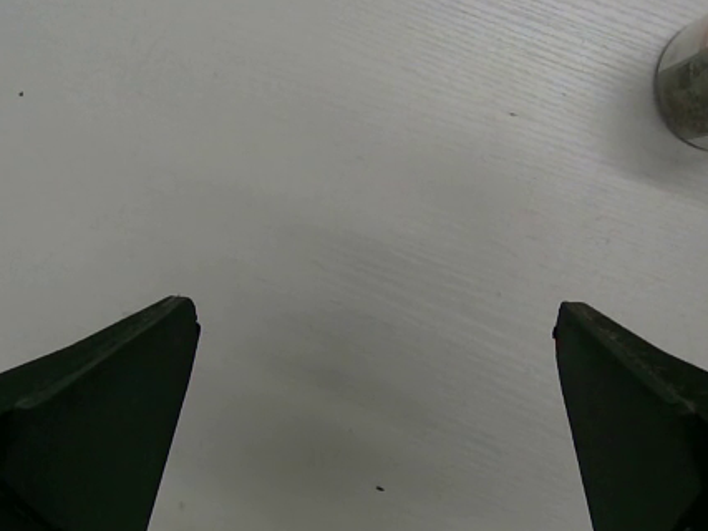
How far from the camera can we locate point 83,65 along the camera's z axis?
0.332 meters

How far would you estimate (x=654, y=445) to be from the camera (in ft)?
0.298

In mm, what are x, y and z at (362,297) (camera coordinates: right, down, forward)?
(5, 16, 324)

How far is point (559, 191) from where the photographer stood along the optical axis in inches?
11.94

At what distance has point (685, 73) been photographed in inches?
9.81

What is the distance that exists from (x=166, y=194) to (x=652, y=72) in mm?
243

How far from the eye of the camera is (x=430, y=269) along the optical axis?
317 mm

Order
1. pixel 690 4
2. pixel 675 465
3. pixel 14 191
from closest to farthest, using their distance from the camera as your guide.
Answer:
pixel 675 465, pixel 690 4, pixel 14 191

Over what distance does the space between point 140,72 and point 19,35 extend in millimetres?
67

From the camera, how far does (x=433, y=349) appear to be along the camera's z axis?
12.66 inches

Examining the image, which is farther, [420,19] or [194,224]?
[194,224]

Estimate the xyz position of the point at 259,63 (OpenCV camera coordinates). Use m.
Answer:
(-0.046, -0.099, 0.318)

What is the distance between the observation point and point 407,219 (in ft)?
1.036

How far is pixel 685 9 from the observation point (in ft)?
0.936

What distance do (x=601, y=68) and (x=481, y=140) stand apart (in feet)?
0.211

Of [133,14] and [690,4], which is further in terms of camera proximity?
[133,14]

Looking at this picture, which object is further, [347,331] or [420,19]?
[347,331]

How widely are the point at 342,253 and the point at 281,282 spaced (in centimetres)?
3.5

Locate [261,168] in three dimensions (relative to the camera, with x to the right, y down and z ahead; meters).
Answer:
(-0.045, -0.048, 0.324)

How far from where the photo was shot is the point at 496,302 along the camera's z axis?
0.314m

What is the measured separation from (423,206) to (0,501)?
25.0cm

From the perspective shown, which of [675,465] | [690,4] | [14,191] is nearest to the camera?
[675,465]

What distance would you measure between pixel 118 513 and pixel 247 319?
219 mm
